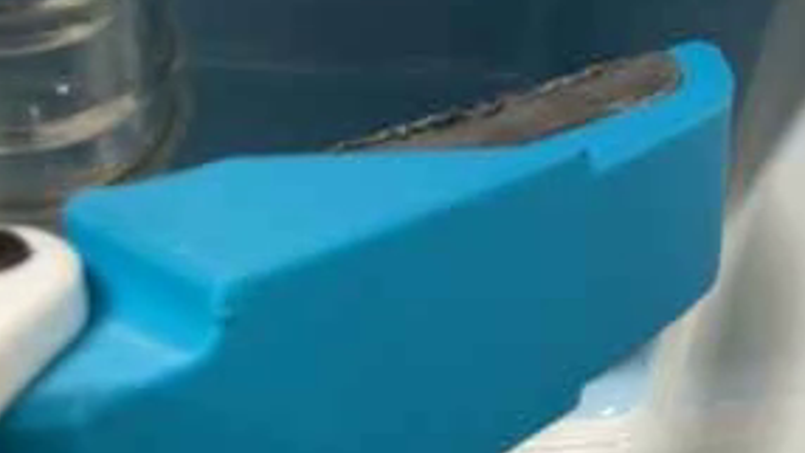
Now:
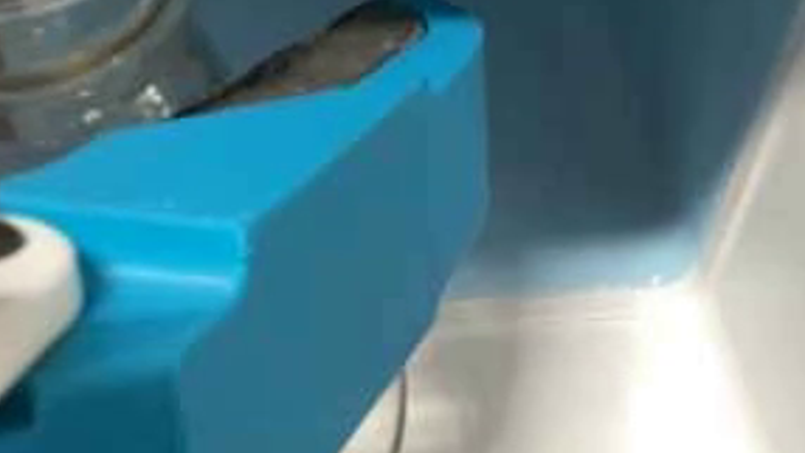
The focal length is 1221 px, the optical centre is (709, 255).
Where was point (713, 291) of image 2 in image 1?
[663, 419]
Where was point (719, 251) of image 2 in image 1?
[668, 379]
